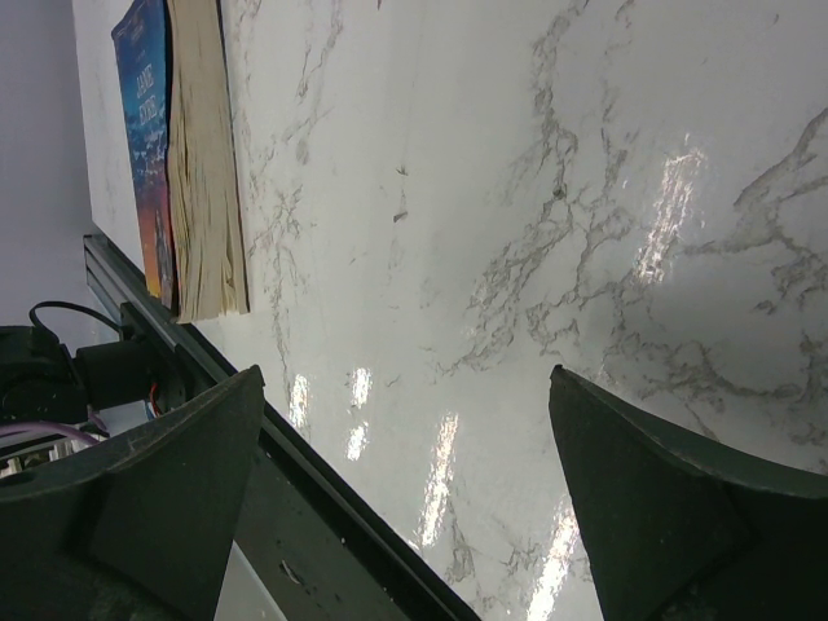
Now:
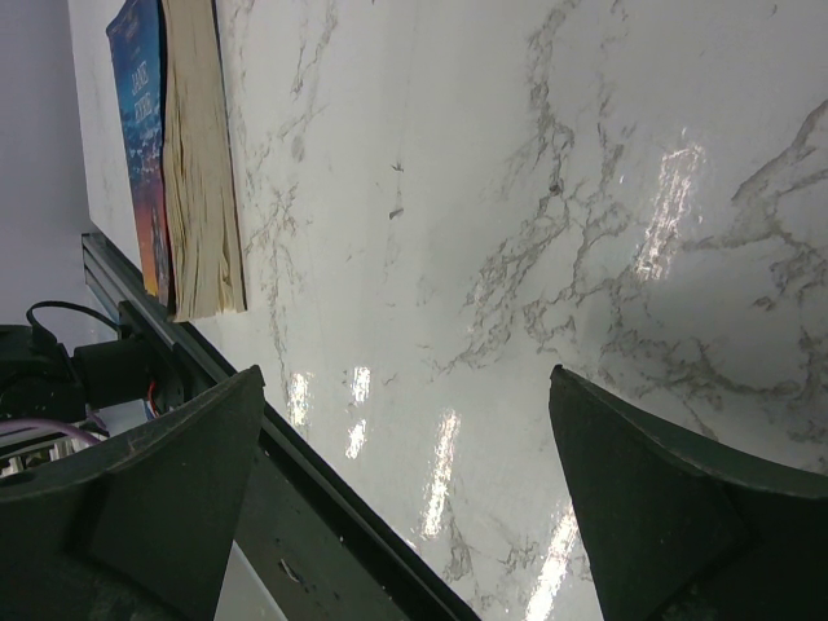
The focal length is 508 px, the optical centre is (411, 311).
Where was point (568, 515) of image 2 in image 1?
[570, 517]
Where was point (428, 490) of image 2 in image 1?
[431, 492]
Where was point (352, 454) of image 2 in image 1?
[354, 456]
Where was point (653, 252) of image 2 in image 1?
[656, 257]
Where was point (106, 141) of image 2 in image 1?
[110, 143]
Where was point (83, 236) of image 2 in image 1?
[85, 237]
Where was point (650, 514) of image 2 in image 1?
on the gripper
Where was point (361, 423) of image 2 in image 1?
[363, 425]
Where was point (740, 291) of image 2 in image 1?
[742, 295]
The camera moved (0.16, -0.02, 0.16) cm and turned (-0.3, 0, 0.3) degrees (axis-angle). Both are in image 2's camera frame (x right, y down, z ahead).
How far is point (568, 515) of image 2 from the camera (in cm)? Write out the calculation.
Match in image 1: (570, 517)
Lens distortion: small
Corrected for the turn = (570, 517) rotated by (0.3, 0, -0.3) degrees = (571, 513)
Disparity in x = 571 − 568 = 3 px, too small to triangulate
Depth by eye ≈ 17.4 cm
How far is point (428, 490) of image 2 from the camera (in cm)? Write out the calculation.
Match in image 1: (431, 492)
Lens distortion: small
Corrected for the turn = (431, 492) rotated by (0.3, 0, -0.3) degrees = (432, 489)
Disparity in x = 432 − 428 = 4 px, too small to triangulate
Depth by eye ≈ 22.9 cm
